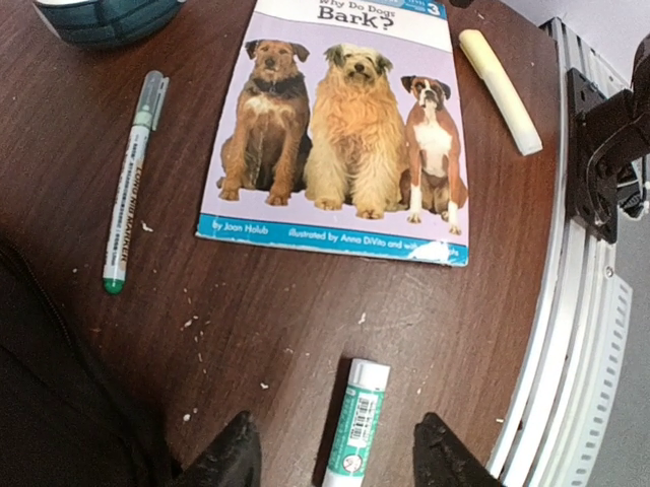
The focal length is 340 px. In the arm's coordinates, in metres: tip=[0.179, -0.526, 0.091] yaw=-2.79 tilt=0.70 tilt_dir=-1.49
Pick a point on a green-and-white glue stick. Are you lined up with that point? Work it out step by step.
Green-and-white glue stick: at (369, 375)
Spot straight below the gripper: (303, 391)
Error right in the picture ~ 0.029 m
Error up in the picture ~ 0.010 m
Picture right, in the arm's axes = (cos(yaw), sin(yaw)) = (cos(-2.79), sin(-2.79)) = (-0.939, -0.344)
Picture up, in the arm's axes = (-sin(yaw), cos(yaw)) = (0.344, -0.939)
Move = error right * picture right + error up * picture up = 0.029 * (-0.939, -0.344) + 0.010 * (0.344, -0.939) = (-0.024, -0.019) m
Target = tip + move = (0.179, -0.526) + (-0.024, -0.019) = (0.155, -0.545) m
Length of the move = sqrt((-0.024)**2 + (-0.019)**2) = 0.031 m
Lined up (within 0.02 m)? 0.031 >= 0.02, so no
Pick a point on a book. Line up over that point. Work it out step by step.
Book: at (339, 151)
Spot straight below the gripper: (303, 391)
Error right in the picture ~ 0.015 m
Error up in the picture ~ 0.130 m
Picture right, in the arm's axes = (cos(yaw), sin(yaw)) = (cos(-2.79), sin(-2.79)) = (-0.939, -0.344)
Picture up, in the arm's axes = (-sin(yaw), cos(yaw)) = (0.344, -0.939)
Move = error right * picture right + error up * picture up = 0.015 * (-0.939, -0.344) + 0.130 * (0.344, -0.939) = (0.031, -0.127) m
Target = tip + move = (0.179, -0.526) + (0.031, -0.127) = (0.210, -0.653) m
Length of the move = sqrt(0.031**2 + (-0.127)**2) = 0.131 m
Lined up before moving (within 0.02 m)? 0.131 >= 0.02, so no
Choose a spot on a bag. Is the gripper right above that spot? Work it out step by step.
Bag: at (73, 430)
Spot straight below the gripper: (303, 391)
Error right in the picture ~ -0.102 m
Error up in the picture ~ -0.018 m
Picture right, in the arm's axes = (cos(yaw), sin(yaw)) = (cos(-2.79), sin(-2.79)) = (-0.939, -0.344)
Picture up, in the arm's axes = (-sin(yaw), cos(yaw)) = (0.344, -0.939)
Move = error right * picture right + error up * picture up = -0.102 * (-0.939, -0.344) + (-0.018) * (0.344, -0.939) = (0.090, 0.052) m
Target = tip + move = (0.179, -0.526) + (0.090, 0.052) = (0.269, -0.474) m
Length of the move = sqrt(0.090**2 + 0.052**2) = 0.104 m
Lined up (within 0.02 m)? 0.104 >= 0.02, so no
